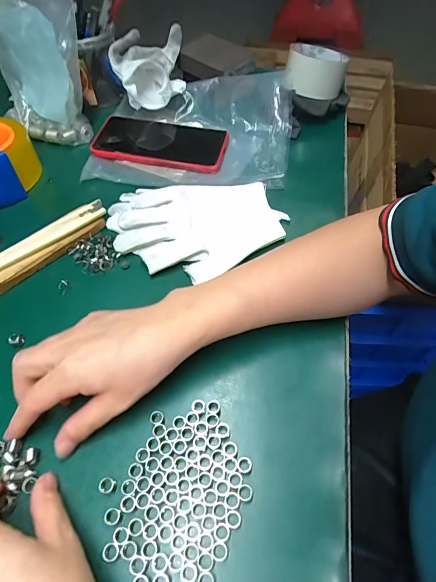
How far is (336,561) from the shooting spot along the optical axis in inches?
9.35

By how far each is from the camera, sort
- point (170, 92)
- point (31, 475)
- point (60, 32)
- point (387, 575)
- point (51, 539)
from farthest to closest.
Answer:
point (170, 92) → point (60, 32) → point (387, 575) → point (31, 475) → point (51, 539)

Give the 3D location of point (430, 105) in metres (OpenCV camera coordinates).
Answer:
(0.370, -0.323, 0.646)

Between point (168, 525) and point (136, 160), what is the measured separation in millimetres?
389

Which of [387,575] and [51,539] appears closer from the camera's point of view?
[51,539]

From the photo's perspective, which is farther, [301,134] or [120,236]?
[301,134]

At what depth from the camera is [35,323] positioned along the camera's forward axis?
354 millimetres

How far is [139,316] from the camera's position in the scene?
0.933 feet

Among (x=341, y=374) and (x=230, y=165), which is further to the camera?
(x=230, y=165)

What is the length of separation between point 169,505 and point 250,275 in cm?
17.5

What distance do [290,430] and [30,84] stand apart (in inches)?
20.57

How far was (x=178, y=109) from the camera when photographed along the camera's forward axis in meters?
0.524

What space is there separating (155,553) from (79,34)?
53.3 cm

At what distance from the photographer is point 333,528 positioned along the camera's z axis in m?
0.246

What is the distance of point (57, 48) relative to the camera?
44.7cm

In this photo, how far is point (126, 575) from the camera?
9.14 inches

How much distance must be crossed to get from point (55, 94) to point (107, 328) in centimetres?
36.6

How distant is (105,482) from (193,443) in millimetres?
66

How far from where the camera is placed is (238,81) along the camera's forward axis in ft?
1.627

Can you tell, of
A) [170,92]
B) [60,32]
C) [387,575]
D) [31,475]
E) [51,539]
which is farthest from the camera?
[170,92]

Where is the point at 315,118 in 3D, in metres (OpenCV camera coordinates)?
(0.131, -0.231, 0.501)

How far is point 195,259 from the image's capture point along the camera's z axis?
0.380 m

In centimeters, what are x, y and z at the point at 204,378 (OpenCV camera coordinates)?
(-1.1, 7.1, 30.7)
